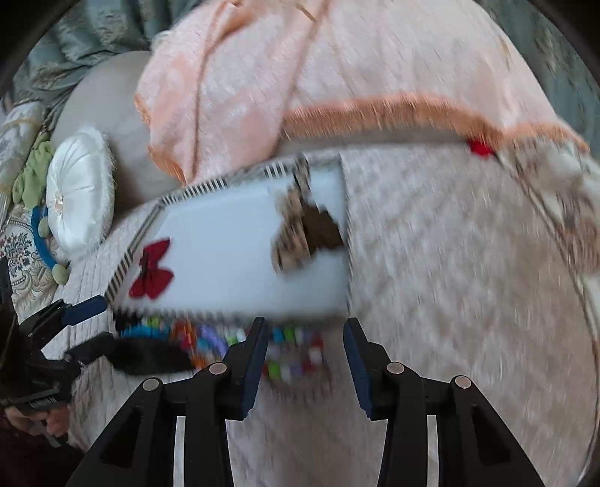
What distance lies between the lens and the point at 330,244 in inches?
8.62

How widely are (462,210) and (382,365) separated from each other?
0.242 meters

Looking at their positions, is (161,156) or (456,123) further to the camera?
(161,156)

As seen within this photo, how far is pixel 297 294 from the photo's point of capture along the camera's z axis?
0.691 feet

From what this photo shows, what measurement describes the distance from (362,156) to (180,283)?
0.331m

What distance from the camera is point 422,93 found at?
0.255 metres

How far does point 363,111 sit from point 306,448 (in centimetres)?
42.6

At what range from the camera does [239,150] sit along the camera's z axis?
14.90 inches

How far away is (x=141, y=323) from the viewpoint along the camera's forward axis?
0.699 feet

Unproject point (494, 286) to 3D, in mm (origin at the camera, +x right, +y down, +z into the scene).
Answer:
(180, 19, 161)

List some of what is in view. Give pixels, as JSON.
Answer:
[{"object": "coloured bead strands", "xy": [289, 352]}]

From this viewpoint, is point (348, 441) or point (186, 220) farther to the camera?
point (186, 220)

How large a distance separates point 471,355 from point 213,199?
399mm

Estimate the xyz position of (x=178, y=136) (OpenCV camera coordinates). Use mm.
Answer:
(-247, -261, 364)

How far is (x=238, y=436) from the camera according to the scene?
0.140m

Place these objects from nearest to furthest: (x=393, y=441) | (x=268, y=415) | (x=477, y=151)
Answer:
1. (x=393, y=441)
2. (x=268, y=415)
3. (x=477, y=151)

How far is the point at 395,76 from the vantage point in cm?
24.7

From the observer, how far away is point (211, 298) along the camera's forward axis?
233mm
